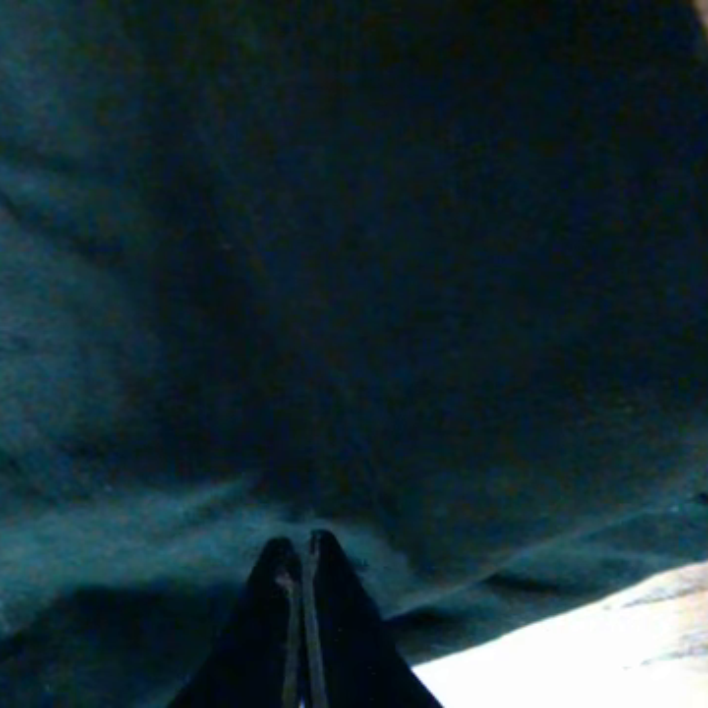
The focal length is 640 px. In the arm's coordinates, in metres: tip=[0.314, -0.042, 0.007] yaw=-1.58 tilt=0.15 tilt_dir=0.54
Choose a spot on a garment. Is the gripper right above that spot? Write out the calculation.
Garment: at (172, 282)
Where the gripper would land: (301, 524)
Error right in the picture ~ -0.021 m
Error up in the picture ~ 0.042 m
Picture right, in the arm's axes = (cos(yaw), sin(yaw)) = (cos(-1.58), sin(-1.58)) = (-0.009, -1.000)
Picture up, in the arm's axes = (-sin(yaw), cos(yaw)) = (1.000, -0.009)
Move = error right * picture right + error up * picture up = -0.021 * (-0.009, -1.000) + 0.042 * (1.000, -0.009) = (0.042, 0.021) m
Goal = tip + move = (0.314, -0.042) + (0.042, 0.021) = (0.356, -0.021) m
Length of the move = sqrt(0.042**2 + 0.021**2) = 0.047 m
Lined up (within 0.02 m)? 0.047 >= 0.02, so no
